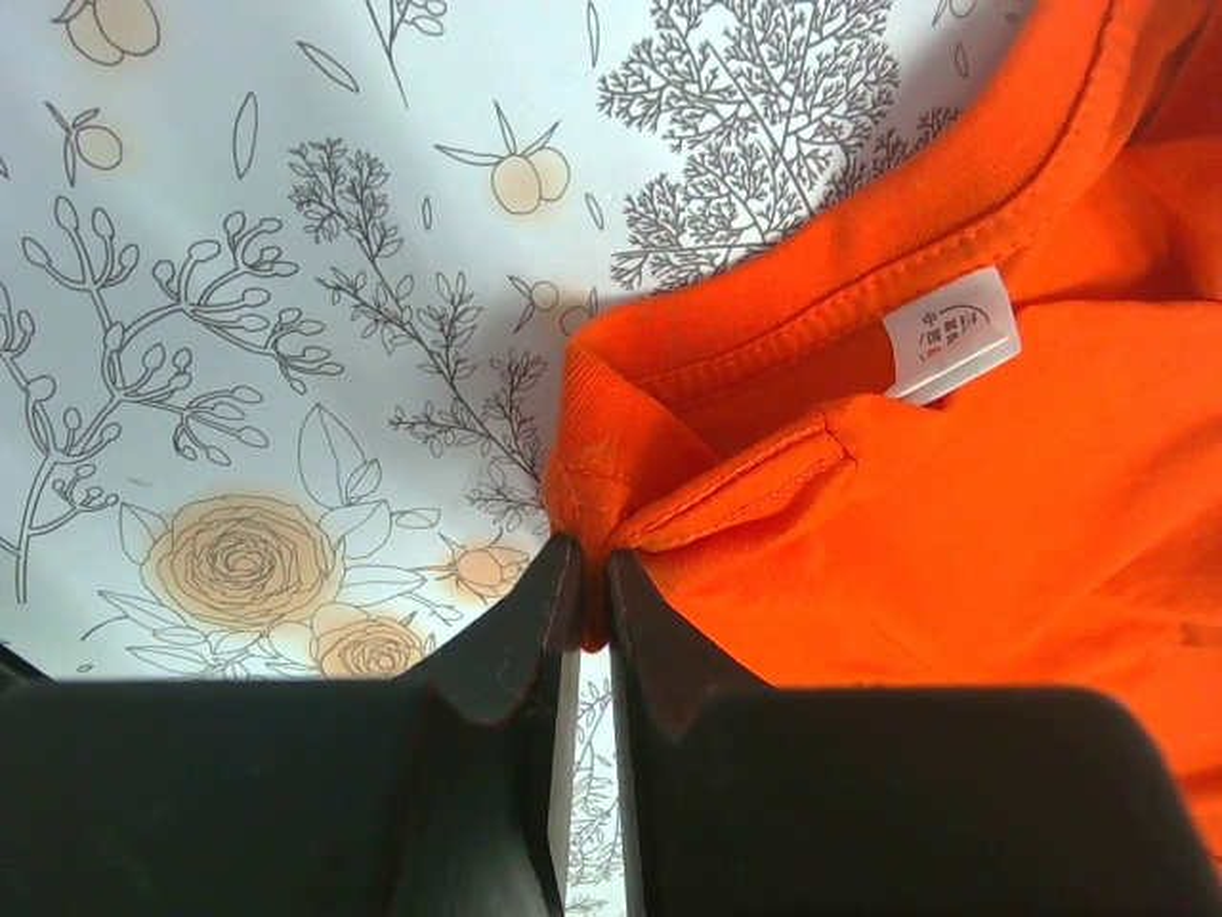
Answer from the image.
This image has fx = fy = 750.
Q: If you were moving the orange cloth at pixel (1020, 530) instead, would you move it left or right, as the camera sees it, to put it dead centre?
A: left
Q: Would a gripper entering from the right border of the photo reach the orange cloth at pixel (1020, 530) sooner than one entering from the left border?
A: yes
